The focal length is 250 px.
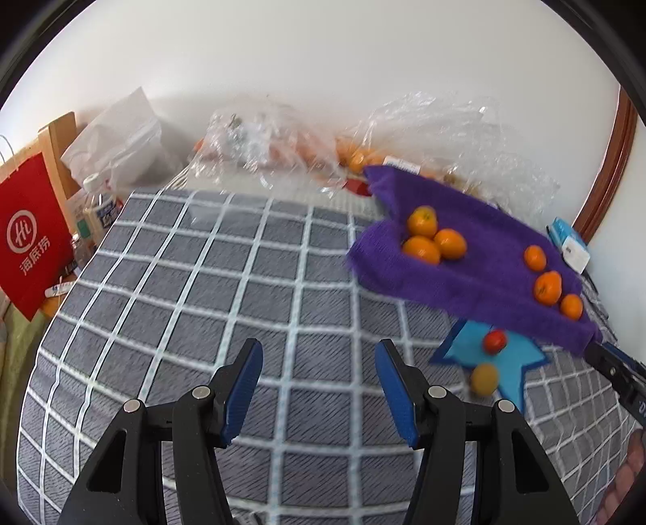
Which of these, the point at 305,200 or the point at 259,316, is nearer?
the point at 259,316

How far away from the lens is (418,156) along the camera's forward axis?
35.1 centimetres

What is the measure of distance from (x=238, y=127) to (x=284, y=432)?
31.9 centimetres

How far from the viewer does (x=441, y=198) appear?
0.308m

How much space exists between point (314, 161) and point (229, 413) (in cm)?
26.7

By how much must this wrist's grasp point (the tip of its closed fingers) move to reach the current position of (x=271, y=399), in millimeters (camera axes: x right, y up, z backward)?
(-27, -34, 1)

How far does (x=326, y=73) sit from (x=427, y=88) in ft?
0.594

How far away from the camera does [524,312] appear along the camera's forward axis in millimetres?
173

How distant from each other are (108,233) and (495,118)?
0.638 meters

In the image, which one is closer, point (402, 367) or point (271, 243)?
point (402, 367)

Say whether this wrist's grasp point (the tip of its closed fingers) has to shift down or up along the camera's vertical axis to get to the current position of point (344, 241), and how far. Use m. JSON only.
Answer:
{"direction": "up", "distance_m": 0.070}

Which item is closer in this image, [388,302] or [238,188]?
[388,302]

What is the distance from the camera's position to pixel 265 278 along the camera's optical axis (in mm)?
188

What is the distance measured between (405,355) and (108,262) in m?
0.264

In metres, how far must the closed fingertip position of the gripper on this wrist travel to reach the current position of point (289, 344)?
0.032

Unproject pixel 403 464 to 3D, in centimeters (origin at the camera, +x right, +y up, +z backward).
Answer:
(4.9, -10.7, -10.9)

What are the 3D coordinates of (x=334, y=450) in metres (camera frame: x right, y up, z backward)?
(0.009, -0.093, -0.113)

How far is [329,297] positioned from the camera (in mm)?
182

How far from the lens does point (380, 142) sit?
34.1 cm

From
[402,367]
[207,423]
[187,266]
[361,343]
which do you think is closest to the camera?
[207,423]

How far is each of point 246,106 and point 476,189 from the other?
0.376m

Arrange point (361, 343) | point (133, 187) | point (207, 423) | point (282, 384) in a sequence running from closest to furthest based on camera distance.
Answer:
point (207, 423) < point (282, 384) < point (361, 343) < point (133, 187)

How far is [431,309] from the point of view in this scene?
19.3 cm

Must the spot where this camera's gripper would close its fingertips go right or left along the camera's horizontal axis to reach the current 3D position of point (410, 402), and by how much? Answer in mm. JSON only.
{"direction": "right", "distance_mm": 29}

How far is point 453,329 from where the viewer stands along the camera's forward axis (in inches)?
7.20

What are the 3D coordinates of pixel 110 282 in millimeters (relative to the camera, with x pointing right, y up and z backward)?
(-175, -1, -154)

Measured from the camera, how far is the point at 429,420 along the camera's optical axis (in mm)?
63
